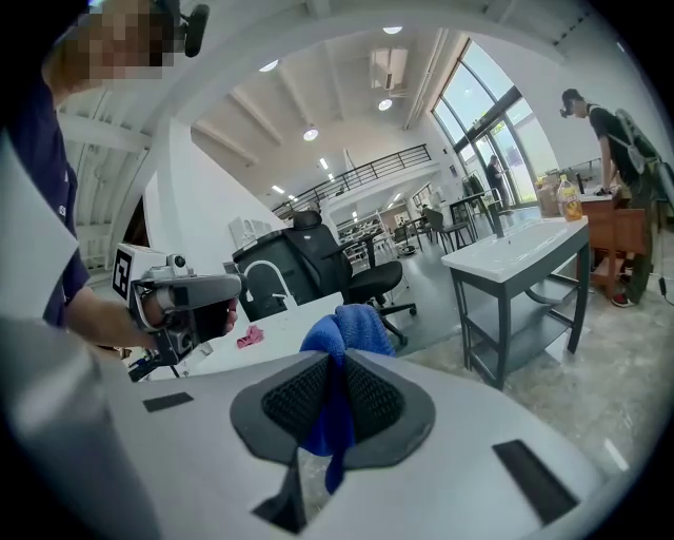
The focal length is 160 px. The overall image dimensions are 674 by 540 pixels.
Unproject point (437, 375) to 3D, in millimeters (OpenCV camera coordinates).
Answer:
(47, 48, 61)

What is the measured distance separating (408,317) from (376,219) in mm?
5536

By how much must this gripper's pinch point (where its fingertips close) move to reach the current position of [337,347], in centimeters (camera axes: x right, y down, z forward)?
(0.6, -0.3, -0.3)

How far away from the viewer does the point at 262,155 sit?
5.068 metres

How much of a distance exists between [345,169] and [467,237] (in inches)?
208.45

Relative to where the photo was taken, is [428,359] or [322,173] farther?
[322,173]

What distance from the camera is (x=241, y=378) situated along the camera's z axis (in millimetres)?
60

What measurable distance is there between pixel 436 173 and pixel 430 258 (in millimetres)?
5149

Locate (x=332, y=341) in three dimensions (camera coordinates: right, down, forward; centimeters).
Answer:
(-0.5, 4.7, 10.6)

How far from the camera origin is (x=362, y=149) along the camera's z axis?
527.1 cm

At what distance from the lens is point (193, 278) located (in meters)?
0.126

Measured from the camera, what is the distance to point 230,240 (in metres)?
2.082

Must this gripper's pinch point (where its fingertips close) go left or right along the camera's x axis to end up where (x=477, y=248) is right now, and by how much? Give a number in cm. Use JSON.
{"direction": "right", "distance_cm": 67.7}

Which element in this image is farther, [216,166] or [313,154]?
[313,154]

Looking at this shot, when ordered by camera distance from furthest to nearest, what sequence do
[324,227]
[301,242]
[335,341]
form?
[324,227]
[301,242]
[335,341]

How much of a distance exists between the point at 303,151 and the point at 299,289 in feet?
21.500

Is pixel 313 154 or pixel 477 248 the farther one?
pixel 313 154

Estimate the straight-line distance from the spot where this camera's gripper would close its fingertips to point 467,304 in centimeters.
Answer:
88.9

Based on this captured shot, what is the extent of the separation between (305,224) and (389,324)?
3.185 ft

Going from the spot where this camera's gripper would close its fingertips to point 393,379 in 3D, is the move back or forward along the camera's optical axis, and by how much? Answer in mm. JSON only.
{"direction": "back", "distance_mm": 44}

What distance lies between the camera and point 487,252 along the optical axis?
52.5 cm

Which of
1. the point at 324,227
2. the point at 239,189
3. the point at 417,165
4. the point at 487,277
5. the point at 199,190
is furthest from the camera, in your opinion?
the point at 417,165

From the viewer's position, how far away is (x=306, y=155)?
5.374 meters

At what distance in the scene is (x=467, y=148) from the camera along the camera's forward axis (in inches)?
132.15

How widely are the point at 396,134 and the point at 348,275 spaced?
6.925m

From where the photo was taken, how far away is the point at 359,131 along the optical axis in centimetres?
498.3

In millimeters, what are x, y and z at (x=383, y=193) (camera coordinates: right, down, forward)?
(1789, -3221, 5843)
